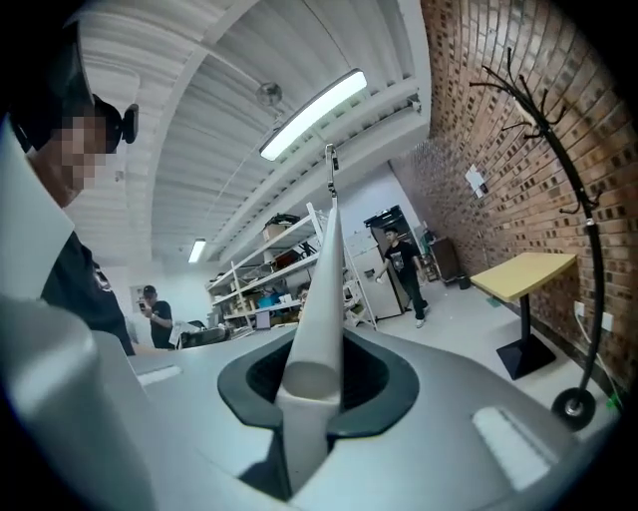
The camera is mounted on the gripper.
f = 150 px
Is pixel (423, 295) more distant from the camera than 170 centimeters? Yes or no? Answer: yes
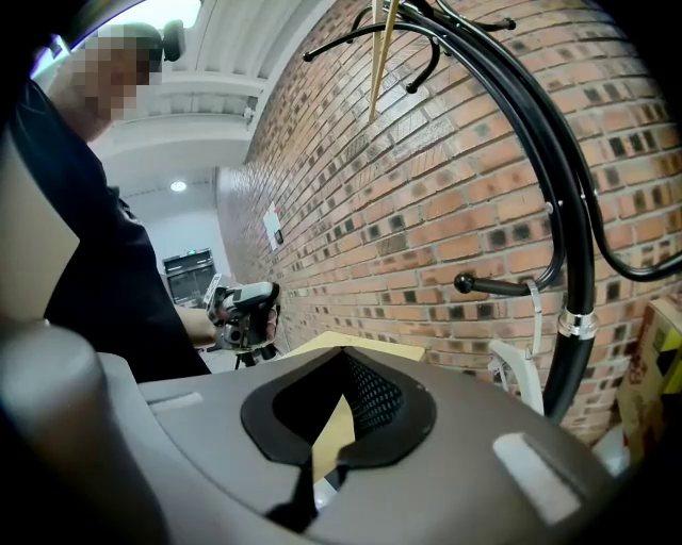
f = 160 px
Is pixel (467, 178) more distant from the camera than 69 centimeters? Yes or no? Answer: no
